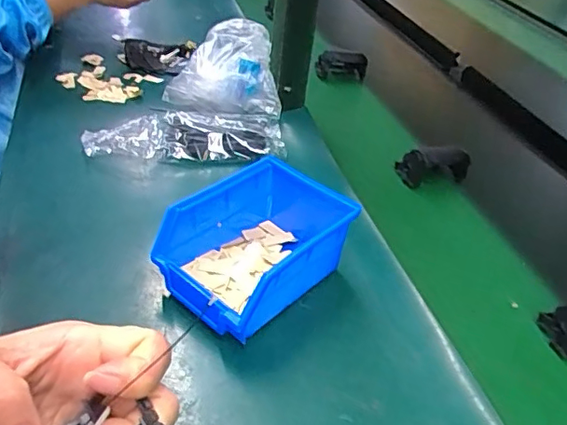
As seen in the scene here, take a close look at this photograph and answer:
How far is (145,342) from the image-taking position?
227 mm

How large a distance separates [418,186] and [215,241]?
256 millimetres

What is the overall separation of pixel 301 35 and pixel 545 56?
0.624m

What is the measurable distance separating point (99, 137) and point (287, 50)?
25.5 centimetres

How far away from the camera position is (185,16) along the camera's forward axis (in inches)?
38.97

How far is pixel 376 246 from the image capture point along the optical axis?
0.504 m

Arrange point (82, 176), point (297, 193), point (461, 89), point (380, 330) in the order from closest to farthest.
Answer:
point (380, 330) < point (297, 193) < point (82, 176) < point (461, 89)

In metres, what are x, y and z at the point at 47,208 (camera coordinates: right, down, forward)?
(-0.231, -0.004, 0.530)

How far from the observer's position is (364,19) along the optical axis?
111.2 cm

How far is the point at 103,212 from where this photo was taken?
0.544 metres

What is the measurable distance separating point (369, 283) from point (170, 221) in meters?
0.181

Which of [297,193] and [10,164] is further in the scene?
[10,164]

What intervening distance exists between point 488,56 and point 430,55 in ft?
0.417

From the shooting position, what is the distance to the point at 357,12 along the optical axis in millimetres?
1131

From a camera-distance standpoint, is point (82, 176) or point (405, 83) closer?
point (82, 176)

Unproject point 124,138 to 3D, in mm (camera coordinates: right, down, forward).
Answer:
(-179, -84, 610)

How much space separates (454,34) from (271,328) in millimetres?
897

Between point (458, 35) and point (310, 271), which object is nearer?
point (310, 271)

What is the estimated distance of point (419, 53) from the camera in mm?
976

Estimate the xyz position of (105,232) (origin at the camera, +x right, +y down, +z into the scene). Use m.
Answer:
(-0.169, 0.019, 0.516)

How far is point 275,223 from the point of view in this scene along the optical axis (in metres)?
0.520

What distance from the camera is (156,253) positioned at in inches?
17.23

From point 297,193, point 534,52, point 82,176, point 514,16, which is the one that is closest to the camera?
point 297,193
